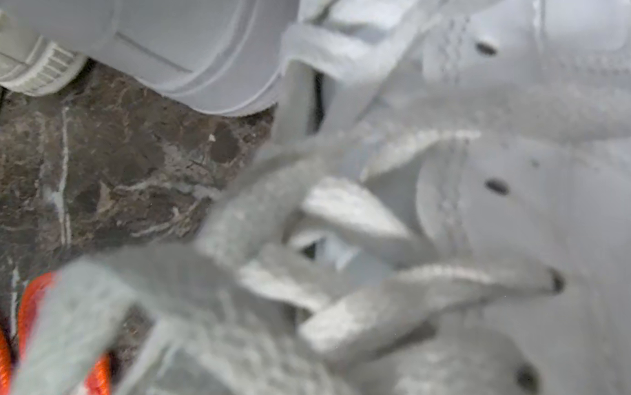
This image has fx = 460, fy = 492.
Please estimate how far the surface at (165, 81) lies from the surface at (60, 232). In cm, please.
15.1 centimeters
Which is the more distant of the surface at (421, 42) and the surface at (68, 247)?
the surface at (68, 247)
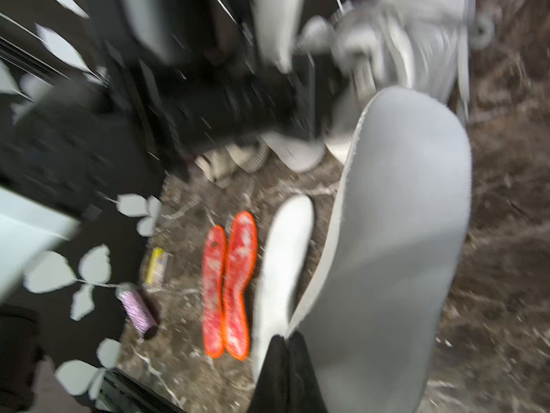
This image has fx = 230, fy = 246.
Please estimate how far the surface at (146, 219) lies from the surface at (27, 60). In cm, please.
49.5 centimeters
Which is the more distant of the surface at (500, 48) and the surface at (27, 60)?
the surface at (27, 60)
